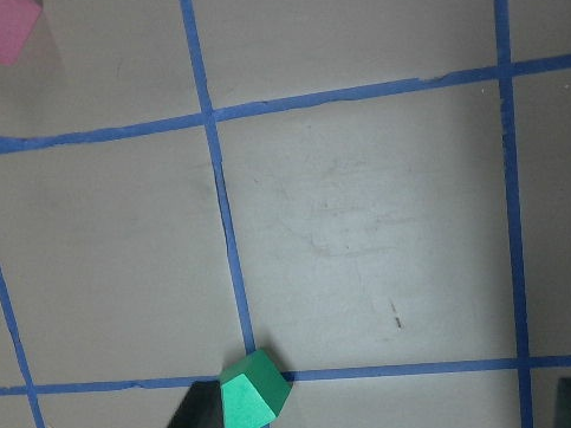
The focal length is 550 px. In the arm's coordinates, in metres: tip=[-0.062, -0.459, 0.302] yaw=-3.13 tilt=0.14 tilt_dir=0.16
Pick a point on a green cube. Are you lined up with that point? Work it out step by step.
Green cube: at (253, 387)
Where the gripper would land: (422, 218)
Error right in the image: about -0.135 m
Error up in the image: about -0.133 m
Image right, in the arm's axes = (cos(yaw), sin(yaw)) = (cos(-3.13), sin(-3.13)) = (-1.000, -0.012)
Image up, in the arm's axes = (-sin(yaw), cos(yaw)) = (0.012, -1.000)
Move = error right * image right + error up * image up = -0.135 * (-1.000, -0.012) + (-0.133) * (0.012, -1.000) = (0.133, 0.135) m
Target = tip + move = (-0.062, -0.459) + (0.133, 0.135) = (0.071, -0.324) m
Length of the move = sqrt(0.133^2 + 0.135^2) = 0.190 m
Lined up (within 0.02 m)? 0.190 >= 0.02, so no
